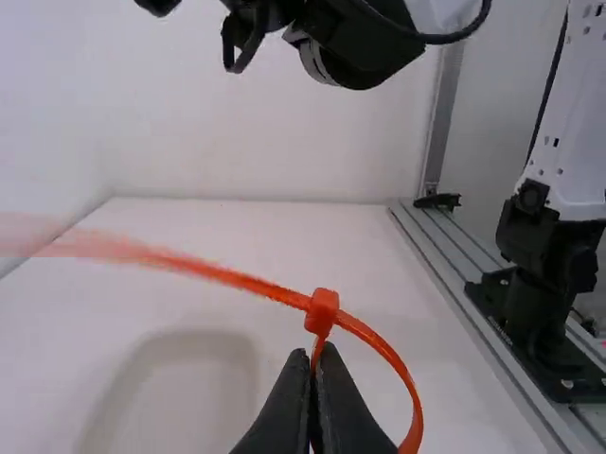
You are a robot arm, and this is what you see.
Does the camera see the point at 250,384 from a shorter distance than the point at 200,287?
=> Yes
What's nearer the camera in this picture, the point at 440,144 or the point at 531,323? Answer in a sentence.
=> The point at 531,323 is closest.
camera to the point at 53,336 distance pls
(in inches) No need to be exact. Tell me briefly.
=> Estimated at 17 inches.
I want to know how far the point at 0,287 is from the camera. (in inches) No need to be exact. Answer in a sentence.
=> Its depth is about 21 inches.
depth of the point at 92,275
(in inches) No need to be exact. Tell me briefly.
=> Around 22 inches.
